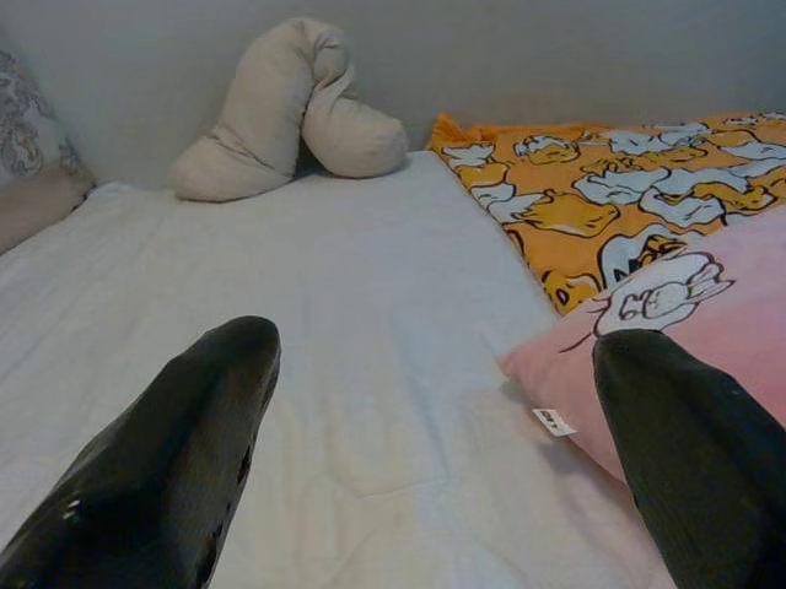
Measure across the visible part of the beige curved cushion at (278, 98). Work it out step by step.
True size ≈ 26.5 cm
Edges: (268, 32), (292, 177)
Size in pixels = √((292 − 268)² + (177 − 32)²) = 147 px
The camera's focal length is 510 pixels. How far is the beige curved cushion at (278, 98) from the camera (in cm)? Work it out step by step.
Distance from the camera = focal length × true size ÷ size in pixels = 510 × 26.5 ÷ 147 = 91.9 cm
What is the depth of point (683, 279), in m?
0.304
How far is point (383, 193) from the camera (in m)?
0.881
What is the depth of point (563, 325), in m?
0.343
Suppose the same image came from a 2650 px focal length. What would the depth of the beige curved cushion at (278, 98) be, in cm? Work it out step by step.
Distance from the camera = focal length × true size ÷ size in pixels = 2650 × 26.5 ÷ 147 = 477.7 cm
